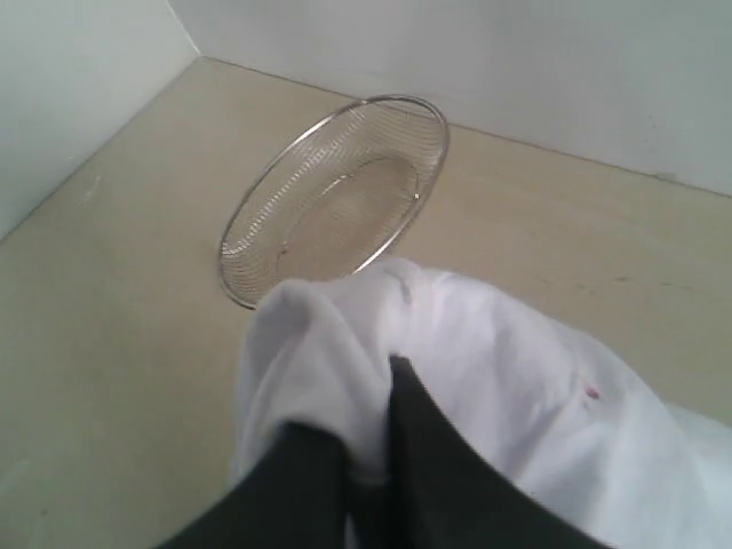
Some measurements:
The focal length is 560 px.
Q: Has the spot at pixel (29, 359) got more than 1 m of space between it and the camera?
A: No
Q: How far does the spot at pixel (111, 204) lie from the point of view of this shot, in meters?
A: About 0.866 m from the camera.
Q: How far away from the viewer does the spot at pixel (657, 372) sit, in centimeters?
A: That's 44.7 cm.
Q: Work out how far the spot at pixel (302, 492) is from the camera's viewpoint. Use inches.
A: 2.8 in.
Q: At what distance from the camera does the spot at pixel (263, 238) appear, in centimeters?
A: It's about 69.6 cm away.
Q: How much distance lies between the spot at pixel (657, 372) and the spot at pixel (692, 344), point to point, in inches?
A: ~1.4 in
